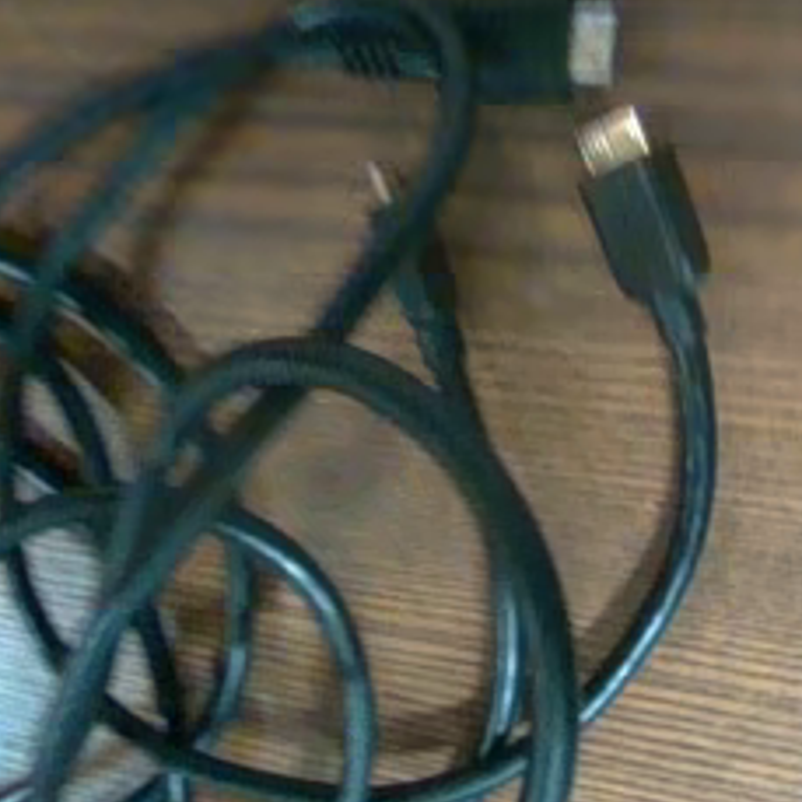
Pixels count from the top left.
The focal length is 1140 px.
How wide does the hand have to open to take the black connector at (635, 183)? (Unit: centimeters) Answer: Something like 1.4 cm.
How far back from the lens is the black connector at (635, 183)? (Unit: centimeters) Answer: Estimated at 17.2 cm.
